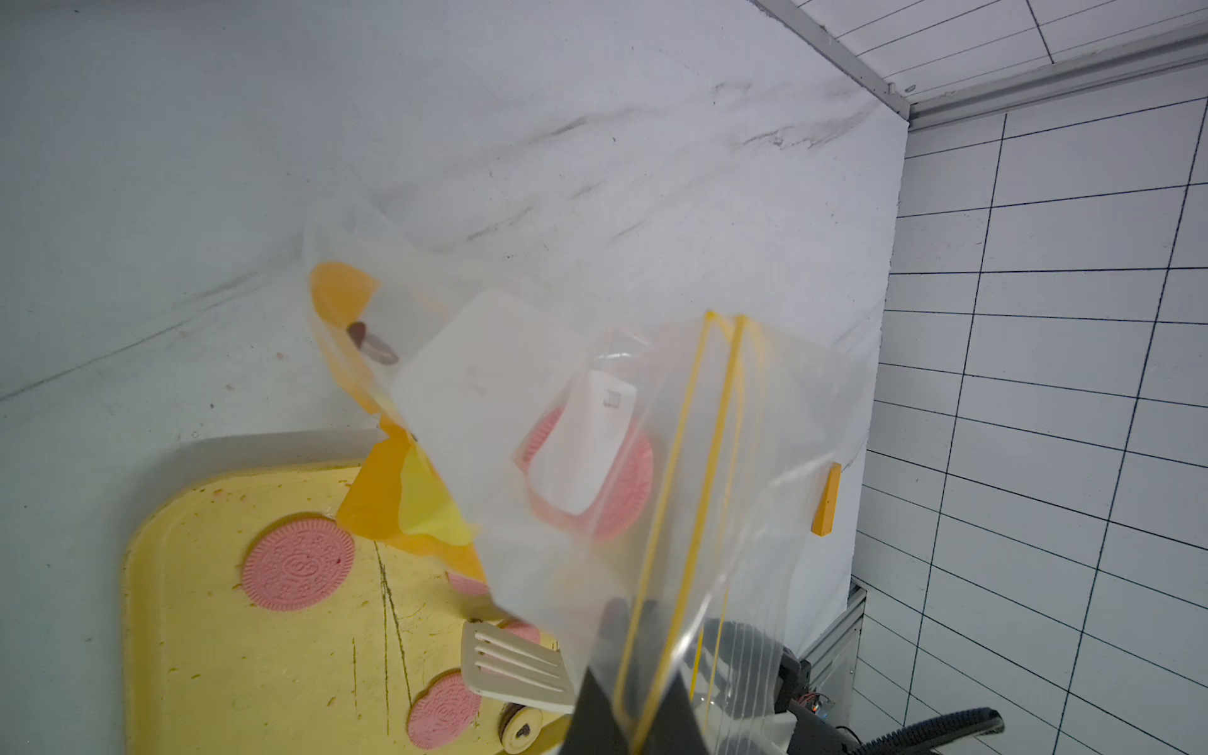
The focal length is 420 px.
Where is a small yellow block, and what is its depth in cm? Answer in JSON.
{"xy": [824, 520], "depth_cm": 57.5}
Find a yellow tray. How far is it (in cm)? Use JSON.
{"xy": [245, 677], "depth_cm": 20.1}
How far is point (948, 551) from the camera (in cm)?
63.0
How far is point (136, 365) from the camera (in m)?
0.166
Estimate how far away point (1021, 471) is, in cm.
56.0
